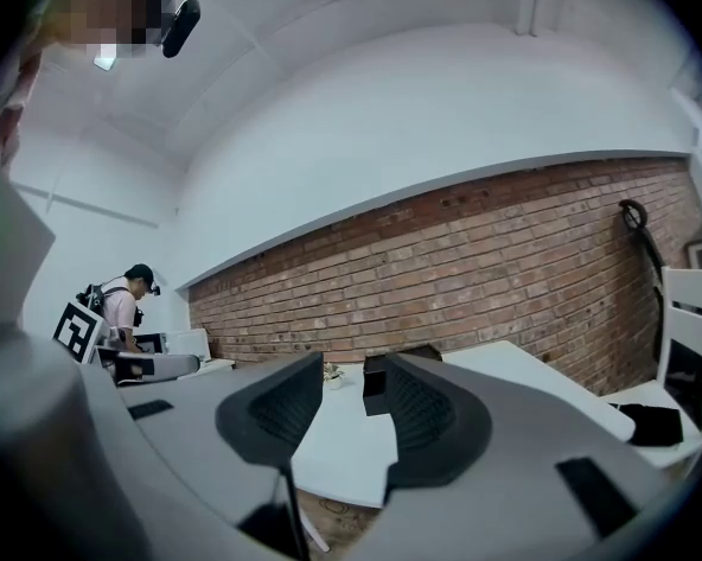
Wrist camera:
Depth ordering question: the surface at (412,303) in front of the surface at (274,132) relative to the camera?
Answer: yes
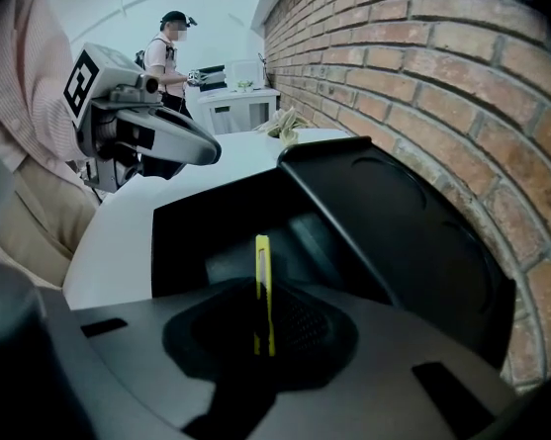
Depth ordering question: the surface at (229,161) in front of the surface at (212,147) relative to the camera?
Answer: no
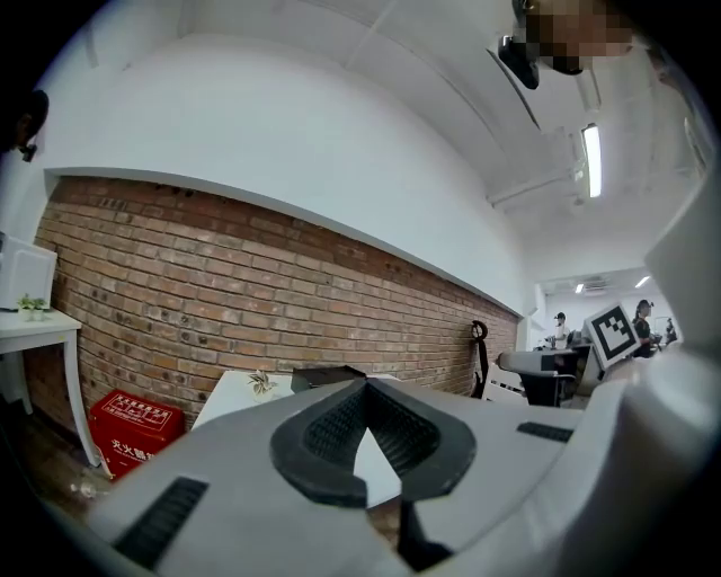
Depth ordering question: the surface at (339,249) in front of the surface at (428,347) relative to the camera?
Answer: yes
